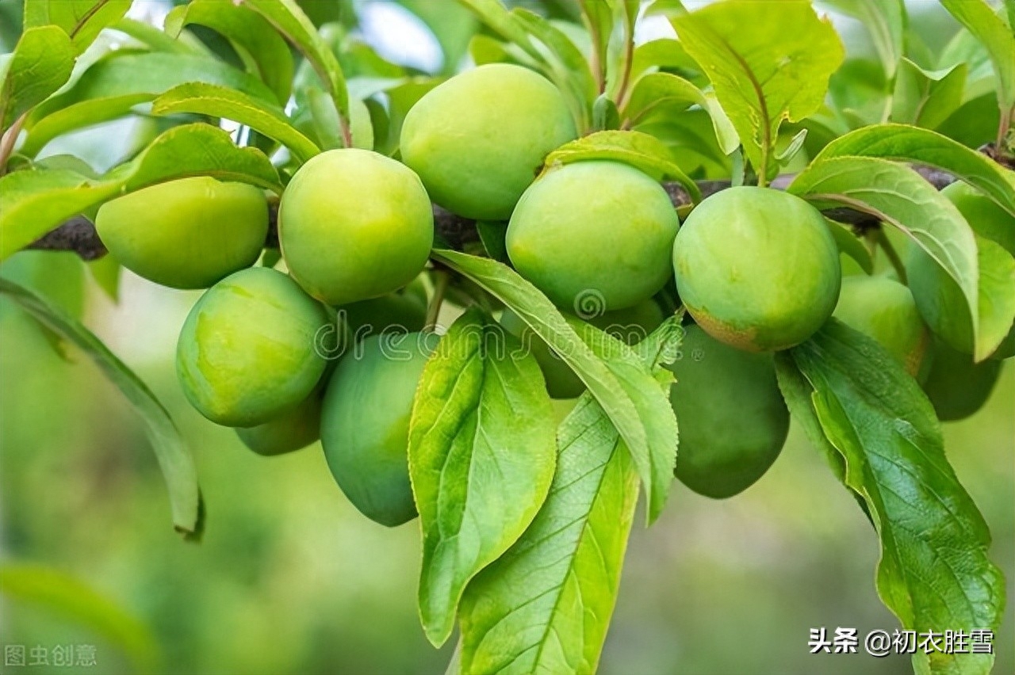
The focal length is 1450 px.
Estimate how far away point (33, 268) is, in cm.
46.5
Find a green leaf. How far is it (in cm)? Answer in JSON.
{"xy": [476, 457], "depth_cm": 30.0}
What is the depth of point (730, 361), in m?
0.330
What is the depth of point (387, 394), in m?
0.315
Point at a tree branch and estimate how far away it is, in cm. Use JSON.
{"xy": [455, 224], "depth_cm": 34.7}
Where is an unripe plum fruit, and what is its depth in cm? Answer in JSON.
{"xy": [373, 424], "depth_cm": 31.6}
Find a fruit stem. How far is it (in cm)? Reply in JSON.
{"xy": [437, 298], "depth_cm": 34.7}
